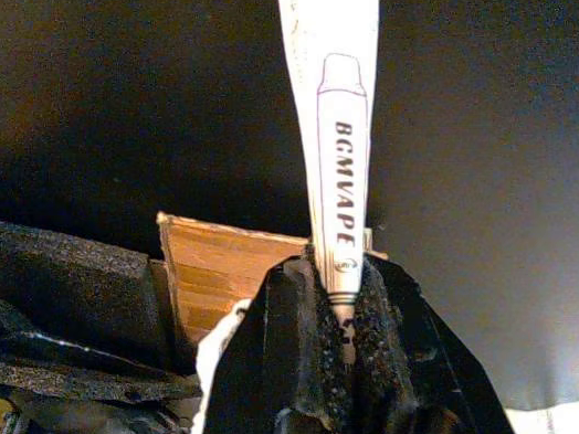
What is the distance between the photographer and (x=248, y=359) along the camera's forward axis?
0.066m

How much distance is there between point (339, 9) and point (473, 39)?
0.388ft

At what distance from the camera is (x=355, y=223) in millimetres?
81

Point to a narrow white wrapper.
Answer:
(335, 134)

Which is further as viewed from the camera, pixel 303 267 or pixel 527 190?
pixel 527 190

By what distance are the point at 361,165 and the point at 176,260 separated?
0.270m

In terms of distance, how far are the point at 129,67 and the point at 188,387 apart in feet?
0.956

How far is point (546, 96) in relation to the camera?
0.193 m

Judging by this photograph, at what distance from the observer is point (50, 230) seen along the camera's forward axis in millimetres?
349

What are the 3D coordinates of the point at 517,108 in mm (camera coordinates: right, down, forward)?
(101, -48, 201)

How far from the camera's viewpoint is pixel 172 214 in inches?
11.84

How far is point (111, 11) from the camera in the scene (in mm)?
178

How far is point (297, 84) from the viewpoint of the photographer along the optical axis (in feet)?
0.259

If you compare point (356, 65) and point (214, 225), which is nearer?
point (356, 65)

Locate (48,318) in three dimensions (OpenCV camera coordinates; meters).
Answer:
(-0.225, 0.095, 0.409)

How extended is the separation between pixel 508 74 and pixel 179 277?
266 millimetres

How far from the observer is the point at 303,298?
75mm

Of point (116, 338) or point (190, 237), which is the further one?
point (116, 338)
